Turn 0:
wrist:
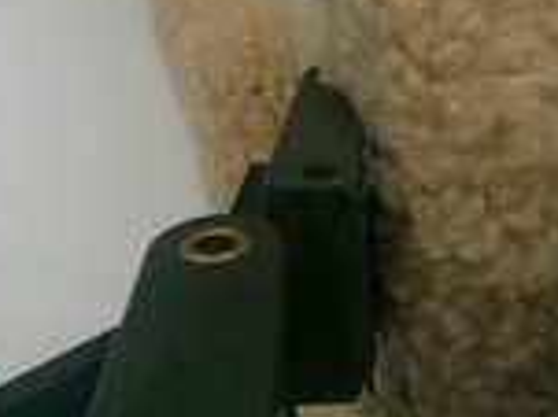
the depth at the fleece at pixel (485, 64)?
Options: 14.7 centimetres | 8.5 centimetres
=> 8.5 centimetres
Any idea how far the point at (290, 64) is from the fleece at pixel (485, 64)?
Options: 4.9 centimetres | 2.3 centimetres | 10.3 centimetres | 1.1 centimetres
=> 10.3 centimetres
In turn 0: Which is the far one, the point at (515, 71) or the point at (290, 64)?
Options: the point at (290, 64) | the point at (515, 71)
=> the point at (290, 64)
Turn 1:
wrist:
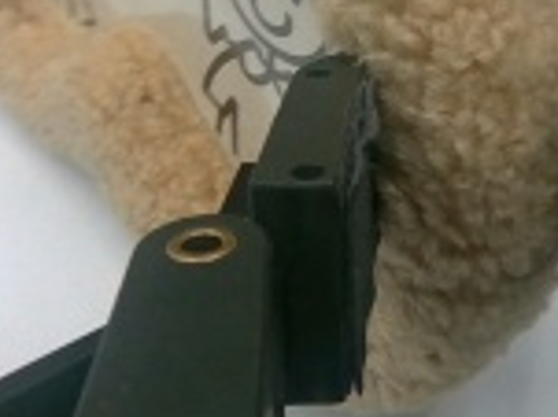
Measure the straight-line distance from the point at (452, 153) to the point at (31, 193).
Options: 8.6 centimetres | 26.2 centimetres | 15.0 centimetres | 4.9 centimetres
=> 15.0 centimetres
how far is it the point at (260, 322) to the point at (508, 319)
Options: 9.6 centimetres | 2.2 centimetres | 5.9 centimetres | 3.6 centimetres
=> 5.9 centimetres
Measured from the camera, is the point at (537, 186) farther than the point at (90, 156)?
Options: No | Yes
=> No
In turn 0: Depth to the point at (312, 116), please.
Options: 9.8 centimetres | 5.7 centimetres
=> 9.8 centimetres
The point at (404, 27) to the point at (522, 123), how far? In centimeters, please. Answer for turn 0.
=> 1.7 centimetres
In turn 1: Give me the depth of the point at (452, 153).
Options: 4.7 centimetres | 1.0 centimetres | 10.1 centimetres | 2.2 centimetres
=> 10.1 centimetres
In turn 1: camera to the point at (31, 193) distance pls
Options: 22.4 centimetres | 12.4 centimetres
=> 22.4 centimetres
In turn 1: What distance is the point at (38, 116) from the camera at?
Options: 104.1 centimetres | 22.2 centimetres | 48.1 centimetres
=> 22.2 centimetres
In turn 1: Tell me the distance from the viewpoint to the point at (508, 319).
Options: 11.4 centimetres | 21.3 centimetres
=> 11.4 centimetres
